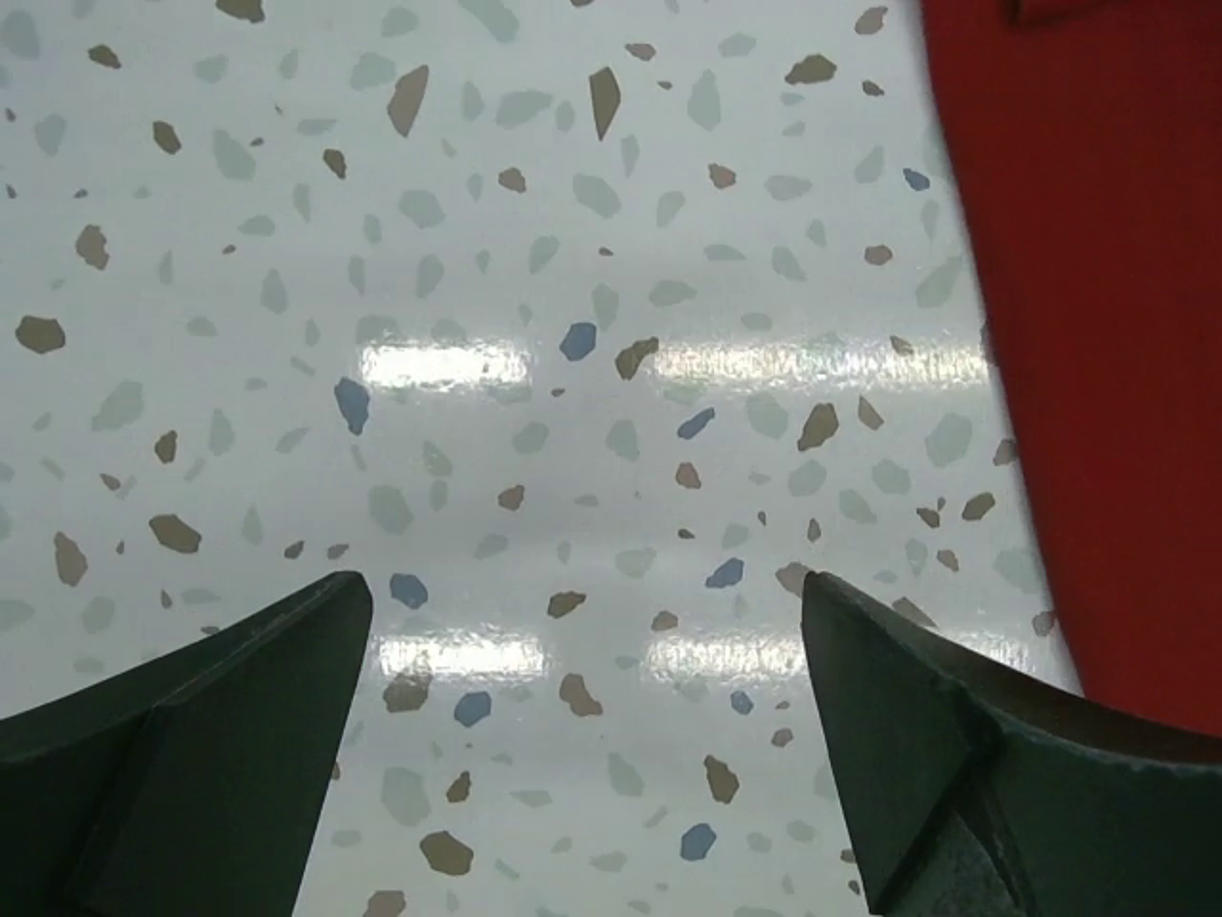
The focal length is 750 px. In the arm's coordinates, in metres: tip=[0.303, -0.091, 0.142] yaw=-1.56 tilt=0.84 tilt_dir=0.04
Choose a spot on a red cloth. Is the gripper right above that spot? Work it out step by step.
Red cloth: pixel (1079, 115)
Where the gripper would land: (607, 530)
Gap right in the picture ≈ 0.174 m
Gap up in the picture ≈ 0.154 m
Picture right, in the arm's axes = (cos(yaw), sin(yaw)) = (cos(-1.56), sin(-1.56)) = (0.011, -1.000)
Picture up, in the arm's axes = (-sin(yaw), cos(yaw)) = (1.000, 0.011)
Move = gap right × picture right + gap up × picture up = 0.174 × (0.011, -1.000) + 0.154 × (1.000, 0.011) = (0.156, -0.172) m
New position = tip + move = (0.303, -0.091) + (0.156, -0.172) = (0.459, -0.263) m
Length of the move = √(0.156² + (-0.172)²) = 0.232 m
Lined up (within 0.02 m)? 0.232 ≥ 0.02, so no
